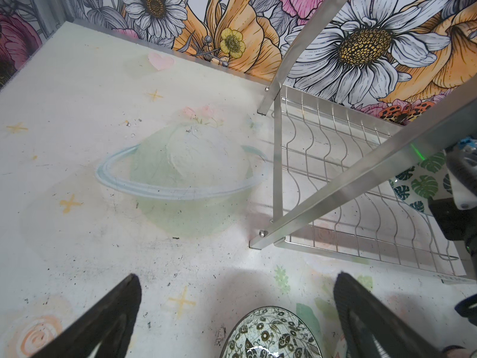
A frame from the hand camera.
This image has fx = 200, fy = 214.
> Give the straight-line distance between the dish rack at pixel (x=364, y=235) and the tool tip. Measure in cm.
about 36.8cm
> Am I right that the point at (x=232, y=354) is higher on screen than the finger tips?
no
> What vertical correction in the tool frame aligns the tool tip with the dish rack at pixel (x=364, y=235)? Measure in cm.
down: 17.7cm
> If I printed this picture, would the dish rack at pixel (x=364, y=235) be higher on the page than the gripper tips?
yes
